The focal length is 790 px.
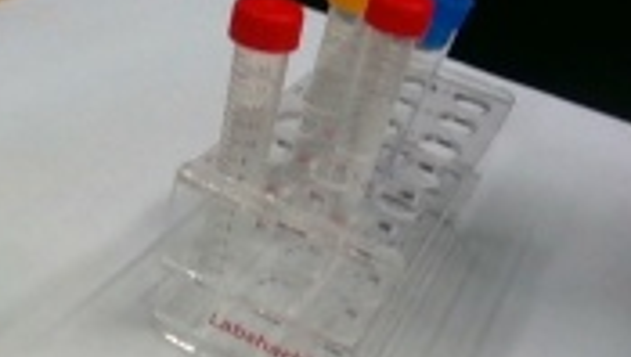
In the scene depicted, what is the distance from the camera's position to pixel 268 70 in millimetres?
235

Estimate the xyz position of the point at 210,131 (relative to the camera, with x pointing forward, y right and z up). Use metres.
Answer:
(0.422, -0.057, 0.025)

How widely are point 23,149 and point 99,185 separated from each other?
0.045 meters

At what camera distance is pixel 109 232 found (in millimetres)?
329

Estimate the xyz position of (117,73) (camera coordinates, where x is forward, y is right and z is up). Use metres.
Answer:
(0.453, -0.116, 0.061)

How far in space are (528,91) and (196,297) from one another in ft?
1.151

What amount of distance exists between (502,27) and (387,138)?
0.746m

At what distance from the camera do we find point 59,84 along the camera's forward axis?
1.399 ft

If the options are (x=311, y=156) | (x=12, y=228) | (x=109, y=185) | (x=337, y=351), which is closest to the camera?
(x=337, y=351)

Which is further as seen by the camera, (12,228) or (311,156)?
(12,228)

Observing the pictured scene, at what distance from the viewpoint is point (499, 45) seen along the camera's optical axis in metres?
1.020

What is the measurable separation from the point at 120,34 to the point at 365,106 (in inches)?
10.37

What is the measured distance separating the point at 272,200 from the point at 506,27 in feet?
2.685

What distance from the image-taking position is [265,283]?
264 millimetres

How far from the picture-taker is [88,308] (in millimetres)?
288

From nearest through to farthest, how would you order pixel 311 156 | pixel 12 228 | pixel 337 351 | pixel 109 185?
1. pixel 337 351
2. pixel 311 156
3. pixel 12 228
4. pixel 109 185

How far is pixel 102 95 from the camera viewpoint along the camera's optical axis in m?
0.427

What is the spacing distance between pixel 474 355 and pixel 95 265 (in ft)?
0.514

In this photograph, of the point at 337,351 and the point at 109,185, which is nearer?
the point at 337,351

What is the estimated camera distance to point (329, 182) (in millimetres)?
272

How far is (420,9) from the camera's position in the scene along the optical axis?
26.4 cm

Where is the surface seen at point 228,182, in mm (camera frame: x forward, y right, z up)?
(252, -28, -1)
